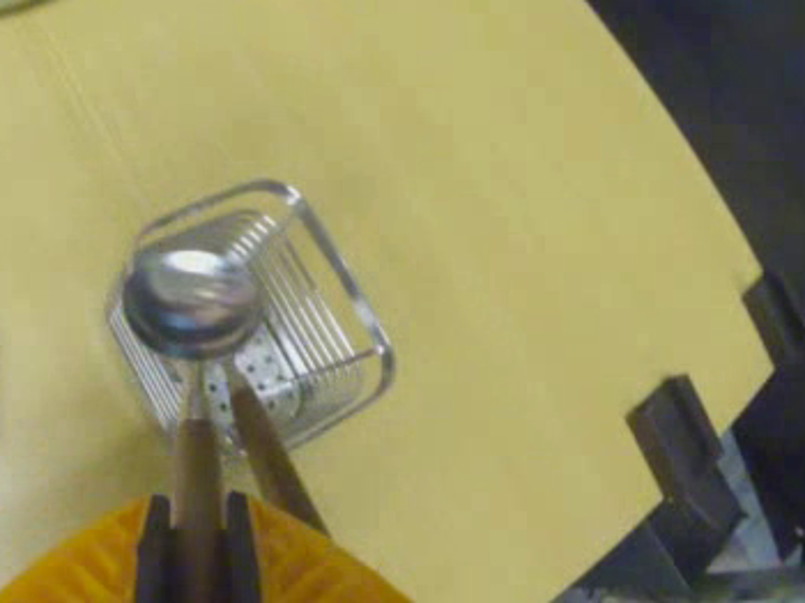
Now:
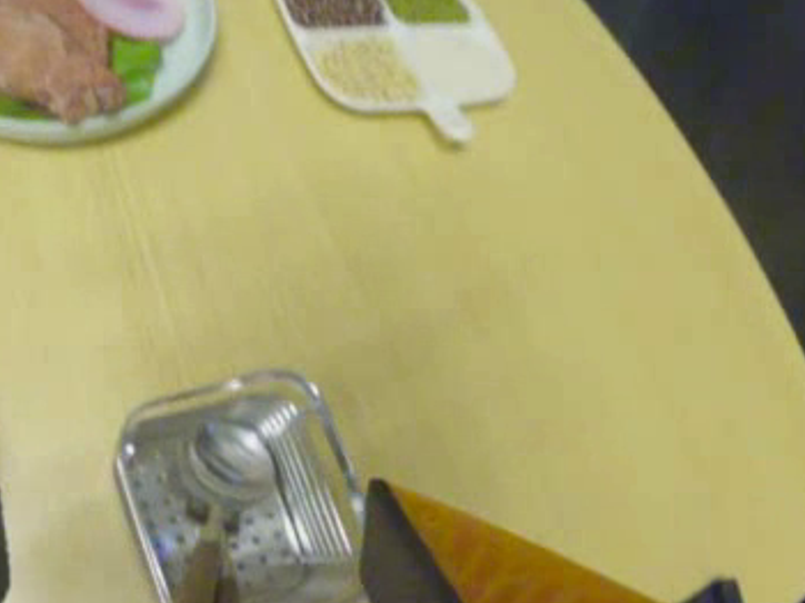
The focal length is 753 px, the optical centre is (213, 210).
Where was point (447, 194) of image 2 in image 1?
[356, 32]
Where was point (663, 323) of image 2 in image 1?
[573, 139]
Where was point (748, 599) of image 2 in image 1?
[704, 390]
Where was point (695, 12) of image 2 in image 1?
out of view
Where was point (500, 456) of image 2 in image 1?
[452, 265]
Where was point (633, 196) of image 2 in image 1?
[526, 28]
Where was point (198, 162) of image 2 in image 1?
[120, 20]
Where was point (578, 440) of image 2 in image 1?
[518, 246]
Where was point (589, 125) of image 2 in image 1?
out of view
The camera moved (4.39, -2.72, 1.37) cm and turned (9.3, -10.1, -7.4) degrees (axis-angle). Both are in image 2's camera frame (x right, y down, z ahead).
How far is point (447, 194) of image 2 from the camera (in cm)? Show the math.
In image 1: (356, 32)
Lens distortion: too large to triangulate
Depth by eye ≈ 45.2 cm
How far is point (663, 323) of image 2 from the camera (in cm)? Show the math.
In image 1: (573, 139)
Lens distortion: too large to triangulate
Depth by eye ≈ 41.9 cm
